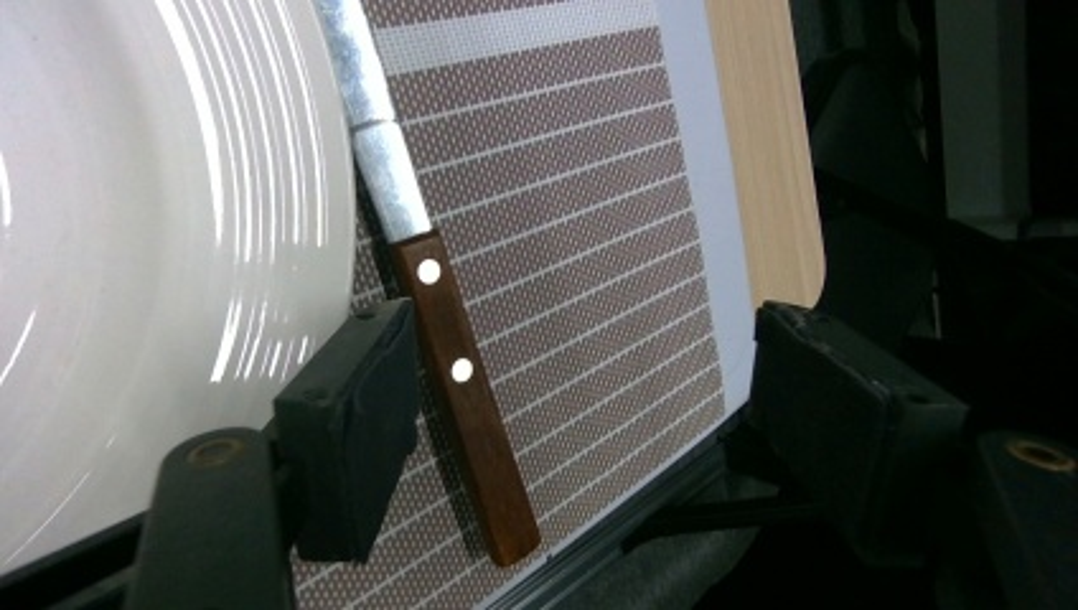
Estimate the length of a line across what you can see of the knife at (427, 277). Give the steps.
Real size ≈ 1.3 cm
Opposite edges: (402, 286), (450, 270)
Size in pixels = √((450 − 402)² + (286 − 270)²) = 51 px
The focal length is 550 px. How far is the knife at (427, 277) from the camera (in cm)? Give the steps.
Depth = focal length × real size ÷ size in pixels = 550 × 1.3 ÷ 51 = 14.0 cm
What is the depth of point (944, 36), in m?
1.14
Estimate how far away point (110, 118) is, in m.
0.09
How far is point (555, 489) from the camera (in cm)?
18.2
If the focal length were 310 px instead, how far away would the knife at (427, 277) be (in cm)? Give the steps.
Depth = focal length × real size ÷ size in pixels = 310 × 1.3 ÷ 51 = 7.9 cm
